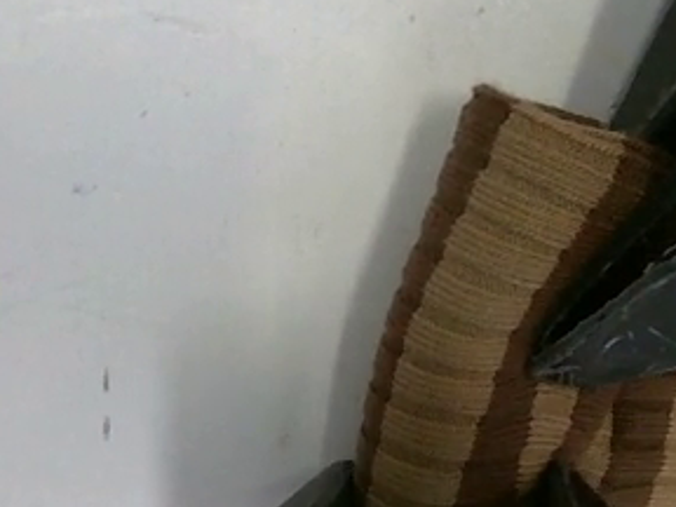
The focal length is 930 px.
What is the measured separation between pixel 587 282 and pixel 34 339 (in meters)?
0.08

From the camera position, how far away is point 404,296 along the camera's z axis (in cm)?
13.7

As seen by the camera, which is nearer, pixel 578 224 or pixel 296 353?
pixel 578 224

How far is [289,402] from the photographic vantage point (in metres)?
0.15

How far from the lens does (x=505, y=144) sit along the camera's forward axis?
125mm

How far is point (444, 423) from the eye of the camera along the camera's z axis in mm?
136

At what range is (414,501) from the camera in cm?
13.9

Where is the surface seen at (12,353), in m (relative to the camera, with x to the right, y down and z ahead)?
(-0.048, 0.015, 0.144)

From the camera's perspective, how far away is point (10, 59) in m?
0.13

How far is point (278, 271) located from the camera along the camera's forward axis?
0.14 m

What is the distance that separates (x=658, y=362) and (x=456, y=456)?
33mm

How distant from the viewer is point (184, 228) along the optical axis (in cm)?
14.1

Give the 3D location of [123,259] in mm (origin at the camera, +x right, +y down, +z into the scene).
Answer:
(-31, 1, 142)

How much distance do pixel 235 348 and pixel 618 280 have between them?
0.06 m

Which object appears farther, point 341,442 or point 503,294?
point 341,442

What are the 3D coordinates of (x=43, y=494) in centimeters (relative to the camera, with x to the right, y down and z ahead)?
(-4.6, 3.8, 15.0)

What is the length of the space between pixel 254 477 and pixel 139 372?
25mm

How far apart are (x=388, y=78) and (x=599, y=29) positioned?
3.2 centimetres

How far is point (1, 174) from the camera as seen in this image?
5.43 inches

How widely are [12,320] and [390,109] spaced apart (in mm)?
63
